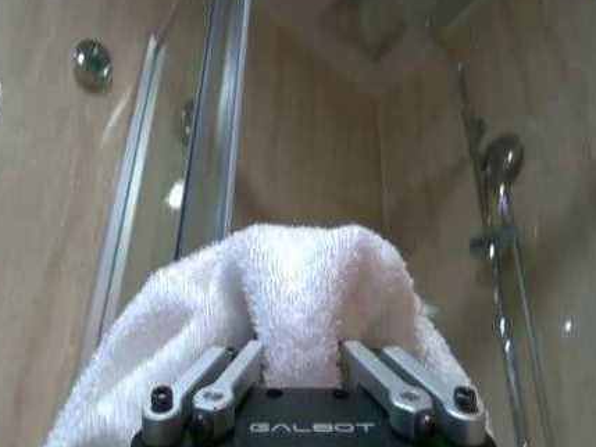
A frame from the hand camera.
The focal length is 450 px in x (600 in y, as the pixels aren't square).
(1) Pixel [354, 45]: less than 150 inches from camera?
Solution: Yes.
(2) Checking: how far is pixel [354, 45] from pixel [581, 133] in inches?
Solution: 28.1
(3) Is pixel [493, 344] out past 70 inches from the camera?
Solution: No.
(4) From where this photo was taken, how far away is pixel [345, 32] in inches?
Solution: 58.9
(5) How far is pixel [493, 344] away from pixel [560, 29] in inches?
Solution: 25.1
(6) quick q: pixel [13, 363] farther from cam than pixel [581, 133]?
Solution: No.
